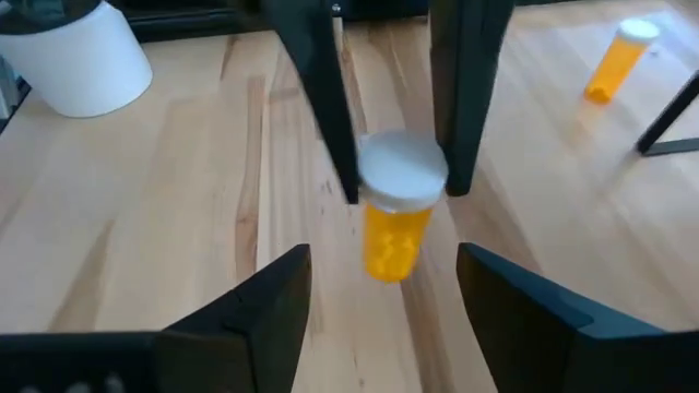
If the orange bottle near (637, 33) were picked up and set down at the white cap near (404, 169), it would have traveled across the image to the left.
Vertical direction in the photo, the white cap near (404, 169) to the orange bottle: up.
Along the camera's depth axis, the white cap near (404, 169) relative to the orange bottle is closer.
